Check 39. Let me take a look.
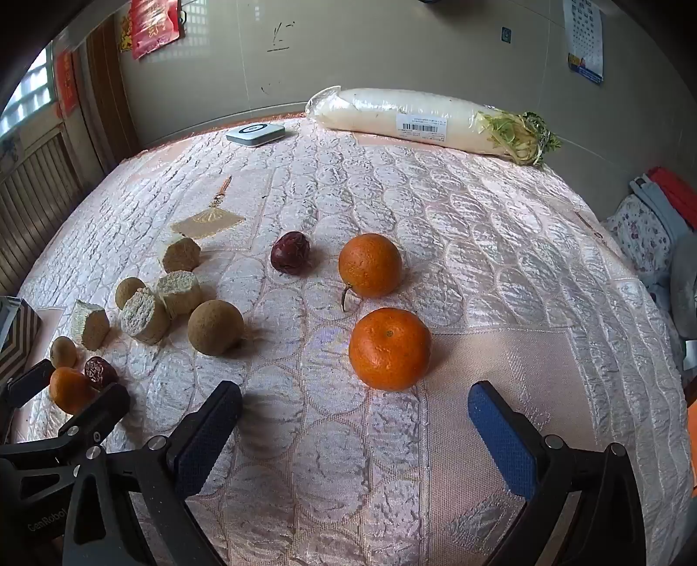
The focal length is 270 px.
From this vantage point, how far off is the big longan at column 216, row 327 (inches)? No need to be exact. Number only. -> 4
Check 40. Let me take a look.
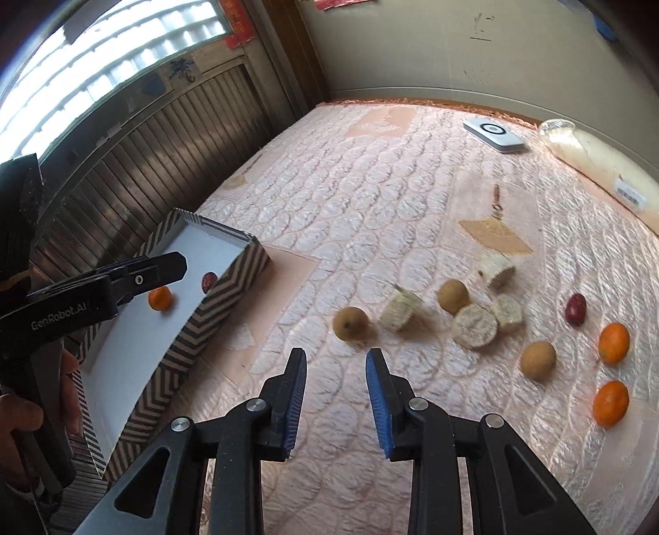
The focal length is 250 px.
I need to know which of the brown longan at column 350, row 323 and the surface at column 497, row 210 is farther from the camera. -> surface at column 497, row 210
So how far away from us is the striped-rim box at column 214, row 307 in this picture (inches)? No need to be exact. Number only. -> 8
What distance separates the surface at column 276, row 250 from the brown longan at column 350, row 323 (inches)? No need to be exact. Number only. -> 5
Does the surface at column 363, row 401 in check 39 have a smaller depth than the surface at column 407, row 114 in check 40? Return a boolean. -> true
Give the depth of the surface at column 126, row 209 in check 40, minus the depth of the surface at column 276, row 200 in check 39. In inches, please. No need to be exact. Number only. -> 5
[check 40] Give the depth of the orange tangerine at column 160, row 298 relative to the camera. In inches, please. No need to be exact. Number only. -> 10
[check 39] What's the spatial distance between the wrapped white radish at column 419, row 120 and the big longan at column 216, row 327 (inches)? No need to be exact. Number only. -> 12
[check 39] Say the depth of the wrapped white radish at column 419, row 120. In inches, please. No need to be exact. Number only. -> 10
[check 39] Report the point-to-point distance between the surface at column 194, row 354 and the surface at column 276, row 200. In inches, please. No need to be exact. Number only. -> 6
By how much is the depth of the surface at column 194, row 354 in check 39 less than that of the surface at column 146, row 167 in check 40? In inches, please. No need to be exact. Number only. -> 9
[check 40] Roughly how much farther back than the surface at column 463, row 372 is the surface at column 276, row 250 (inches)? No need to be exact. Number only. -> 4
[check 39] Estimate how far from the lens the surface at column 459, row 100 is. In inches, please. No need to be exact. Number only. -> 9
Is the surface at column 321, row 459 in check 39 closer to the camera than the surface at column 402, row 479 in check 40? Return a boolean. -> true
